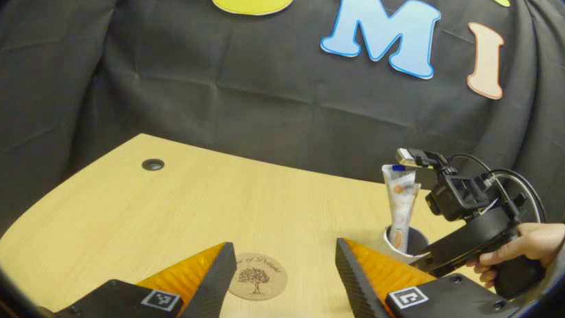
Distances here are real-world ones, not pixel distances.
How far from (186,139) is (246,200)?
17.66 inches

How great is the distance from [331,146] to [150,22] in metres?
0.922

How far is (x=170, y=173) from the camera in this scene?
51.4cm

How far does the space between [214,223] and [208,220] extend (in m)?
0.014

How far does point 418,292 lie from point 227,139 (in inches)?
30.59

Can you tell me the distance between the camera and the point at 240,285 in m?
0.285

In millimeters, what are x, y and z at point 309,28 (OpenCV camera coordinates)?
(88, -492, 618)

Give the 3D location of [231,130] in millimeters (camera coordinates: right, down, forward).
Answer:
(-185, -115, 770)

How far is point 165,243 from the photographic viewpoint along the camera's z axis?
0.320 metres

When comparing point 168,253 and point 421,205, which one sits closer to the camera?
point 168,253

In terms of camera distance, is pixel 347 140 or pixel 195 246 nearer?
pixel 195 246

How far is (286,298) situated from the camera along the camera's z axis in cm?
27.5

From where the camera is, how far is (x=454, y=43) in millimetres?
559

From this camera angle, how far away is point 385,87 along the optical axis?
0.680m

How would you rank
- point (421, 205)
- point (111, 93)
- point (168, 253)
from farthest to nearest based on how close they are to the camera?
point (111, 93)
point (421, 205)
point (168, 253)

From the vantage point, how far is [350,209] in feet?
1.796

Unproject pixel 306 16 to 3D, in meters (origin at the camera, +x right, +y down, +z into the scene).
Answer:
(0.079, -0.541, 0.600)

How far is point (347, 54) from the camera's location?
64.6 cm

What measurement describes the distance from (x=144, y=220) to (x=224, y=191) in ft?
0.683

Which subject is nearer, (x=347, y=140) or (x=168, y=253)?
(x=168, y=253)

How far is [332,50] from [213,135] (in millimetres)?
541

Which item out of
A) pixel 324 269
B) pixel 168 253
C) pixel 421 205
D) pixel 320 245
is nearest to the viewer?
pixel 168 253

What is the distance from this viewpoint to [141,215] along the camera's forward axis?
35.7 cm
